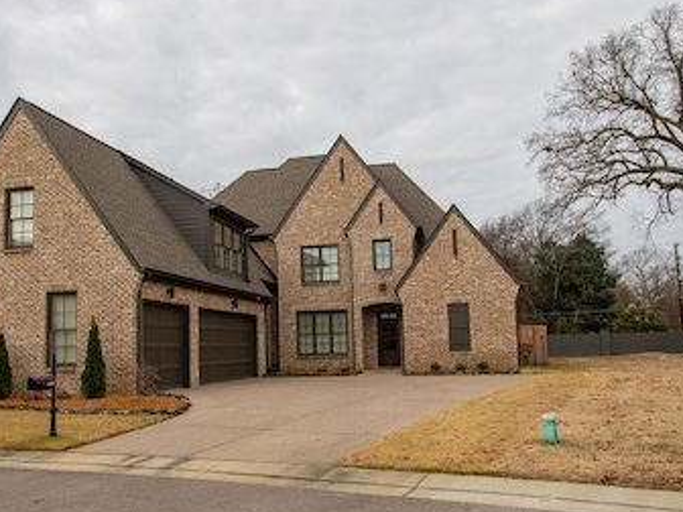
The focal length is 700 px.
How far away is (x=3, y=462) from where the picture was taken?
9898 mm

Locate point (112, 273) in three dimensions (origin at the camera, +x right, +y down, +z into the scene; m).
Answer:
(-5.78, 0.46, 17.56)

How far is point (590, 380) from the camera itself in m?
17.9

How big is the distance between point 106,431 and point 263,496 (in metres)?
5.47

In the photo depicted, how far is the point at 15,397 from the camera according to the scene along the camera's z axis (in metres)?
17.3

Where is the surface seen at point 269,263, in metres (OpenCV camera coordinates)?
(-3.13, 0.35, 30.19)

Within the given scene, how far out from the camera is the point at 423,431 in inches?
415

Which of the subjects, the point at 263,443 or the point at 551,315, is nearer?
the point at 263,443

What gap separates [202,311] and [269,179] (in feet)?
46.0

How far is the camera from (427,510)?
21.4 ft

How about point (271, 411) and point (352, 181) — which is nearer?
point (271, 411)

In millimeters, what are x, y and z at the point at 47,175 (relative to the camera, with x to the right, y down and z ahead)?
(-7837, -2116, 18658)

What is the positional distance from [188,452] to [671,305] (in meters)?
64.5

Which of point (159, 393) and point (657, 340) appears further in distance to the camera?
point (657, 340)

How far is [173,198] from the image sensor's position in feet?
76.0

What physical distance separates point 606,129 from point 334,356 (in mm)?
16474

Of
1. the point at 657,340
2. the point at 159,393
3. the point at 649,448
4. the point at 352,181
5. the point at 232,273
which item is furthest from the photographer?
the point at 657,340

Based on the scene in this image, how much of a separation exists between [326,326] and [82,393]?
13.1m

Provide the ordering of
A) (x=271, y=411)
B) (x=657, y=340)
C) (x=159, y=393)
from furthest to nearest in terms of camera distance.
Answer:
1. (x=657, y=340)
2. (x=159, y=393)
3. (x=271, y=411)

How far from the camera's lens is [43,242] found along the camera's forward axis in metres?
18.3

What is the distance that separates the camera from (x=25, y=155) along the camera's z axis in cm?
1895

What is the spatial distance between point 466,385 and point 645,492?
13.0 m

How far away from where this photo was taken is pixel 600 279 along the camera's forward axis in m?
44.6
